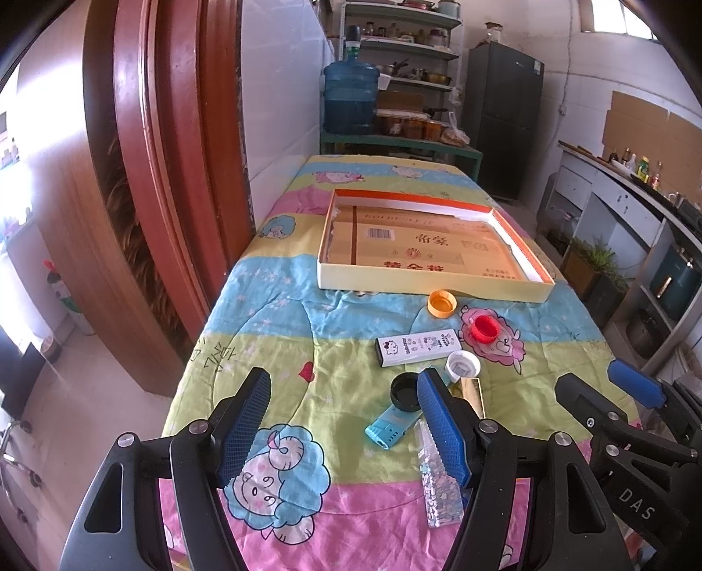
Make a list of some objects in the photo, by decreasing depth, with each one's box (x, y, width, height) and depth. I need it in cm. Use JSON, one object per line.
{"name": "blue water jug", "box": [324, 26, 56, 109], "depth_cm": 98.1}
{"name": "orange bottle cap", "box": [427, 290, 30, 29], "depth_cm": 27.6}
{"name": "red bottle cap", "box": [470, 315, 30, 29], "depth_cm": 25.1}
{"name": "white rectangular box", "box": [376, 329, 86, 38], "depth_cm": 22.7}
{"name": "white bottle cap", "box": [445, 350, 36, 32], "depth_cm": 21.5}
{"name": "black bottle cap", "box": [390, 372, 30, 40], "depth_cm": 18.4}

